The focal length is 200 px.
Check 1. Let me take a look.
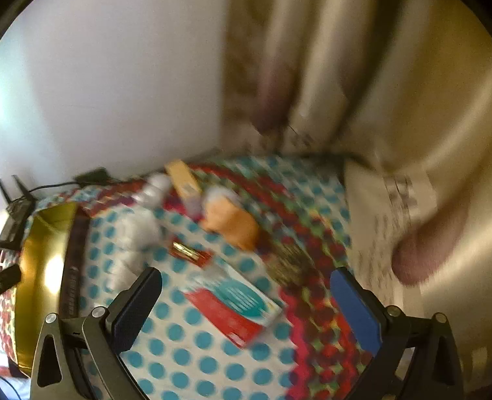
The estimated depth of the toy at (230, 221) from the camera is 0.239 m.
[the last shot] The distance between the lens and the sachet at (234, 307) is 0.208 m.
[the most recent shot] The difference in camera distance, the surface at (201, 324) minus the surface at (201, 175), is -0.159 m.
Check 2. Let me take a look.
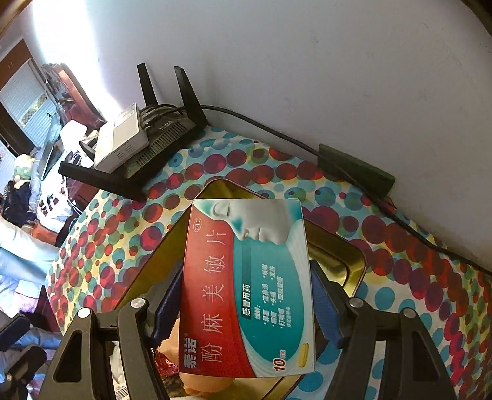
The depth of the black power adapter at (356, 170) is 0.206 m.
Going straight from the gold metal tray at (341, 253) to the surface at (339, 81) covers 0.155 m.
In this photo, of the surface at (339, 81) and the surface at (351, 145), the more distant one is the surface at (351, 145).
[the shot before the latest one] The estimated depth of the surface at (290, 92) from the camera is 0.268 m.
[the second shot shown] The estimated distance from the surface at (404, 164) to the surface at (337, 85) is 0.105 m.
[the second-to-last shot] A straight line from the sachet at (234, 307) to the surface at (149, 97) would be 0.339 m long.
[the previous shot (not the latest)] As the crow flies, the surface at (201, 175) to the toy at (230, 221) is 0.163 m.
